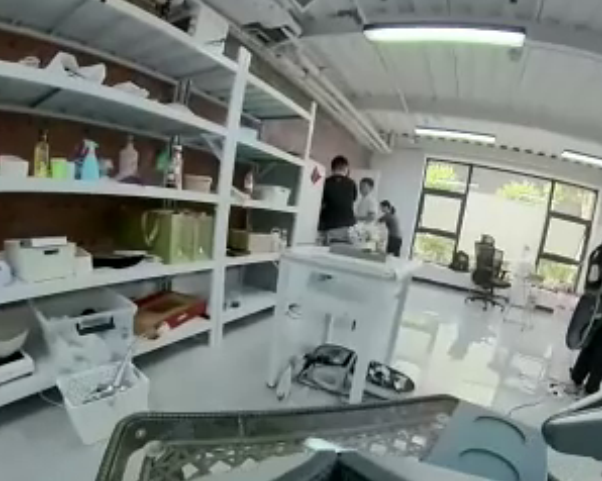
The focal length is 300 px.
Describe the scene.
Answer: A bright indoor room has tall white shelves along the left side, filled with bottles, boxes and bins. A white table stands near the middle, with a few people behind it. Large windows at the back look out on greenery, and a dark office chair stands near them.
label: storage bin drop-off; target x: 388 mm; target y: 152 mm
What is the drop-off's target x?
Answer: 388 mm
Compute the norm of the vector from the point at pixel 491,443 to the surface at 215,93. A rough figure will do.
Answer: 9 ft
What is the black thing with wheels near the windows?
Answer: An office chair
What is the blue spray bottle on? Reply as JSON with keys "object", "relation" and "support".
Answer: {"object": "blue spray bottle", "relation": "on", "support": "white shelf"}
